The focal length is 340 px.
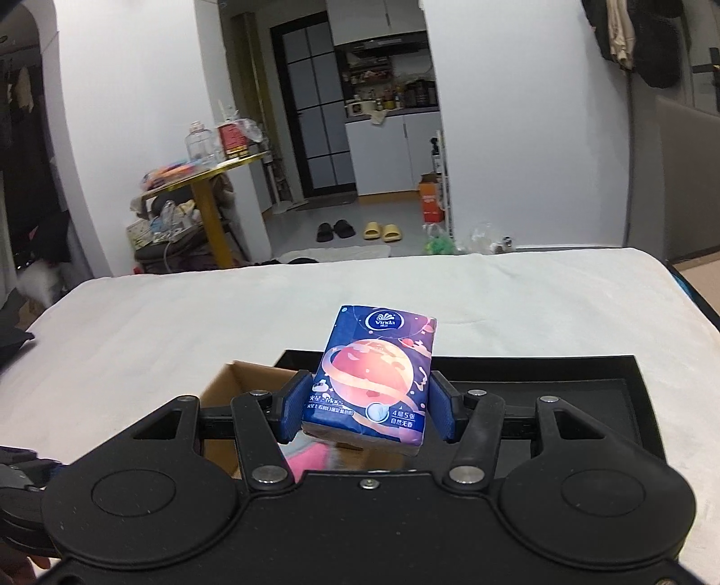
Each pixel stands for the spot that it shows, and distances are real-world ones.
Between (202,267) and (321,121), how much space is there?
2.00 metres

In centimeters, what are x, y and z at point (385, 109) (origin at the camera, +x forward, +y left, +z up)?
(218.3, -14.1, 135.5)

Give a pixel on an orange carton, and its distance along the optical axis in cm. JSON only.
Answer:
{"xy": [429, 200], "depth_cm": 188.8}

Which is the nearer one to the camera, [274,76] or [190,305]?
[190,305]

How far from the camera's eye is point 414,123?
212.1 centimetres

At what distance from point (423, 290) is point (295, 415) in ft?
1.35

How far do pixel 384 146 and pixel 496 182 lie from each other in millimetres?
1264

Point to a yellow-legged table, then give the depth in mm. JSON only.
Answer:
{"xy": [211, 202], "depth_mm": 1067}

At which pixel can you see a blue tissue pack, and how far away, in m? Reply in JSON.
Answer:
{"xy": [373, 373], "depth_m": 0.126}

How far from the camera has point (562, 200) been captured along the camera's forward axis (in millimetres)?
1195

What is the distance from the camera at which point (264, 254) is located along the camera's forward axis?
1800 mm

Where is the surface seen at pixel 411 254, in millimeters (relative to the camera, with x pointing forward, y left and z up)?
(1611, -220, 200)

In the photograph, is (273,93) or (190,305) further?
(273,93)

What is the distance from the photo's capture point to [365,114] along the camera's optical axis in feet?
7.14

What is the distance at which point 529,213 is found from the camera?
4.149 feet

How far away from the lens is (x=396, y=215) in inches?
84.75

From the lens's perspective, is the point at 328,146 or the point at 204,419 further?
the point at 328,146

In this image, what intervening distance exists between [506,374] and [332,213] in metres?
2.30

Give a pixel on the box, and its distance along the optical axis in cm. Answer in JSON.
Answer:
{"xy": [234, 383], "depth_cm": 26.1}

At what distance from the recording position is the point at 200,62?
46.18 inches

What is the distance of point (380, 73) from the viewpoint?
7.493 ft
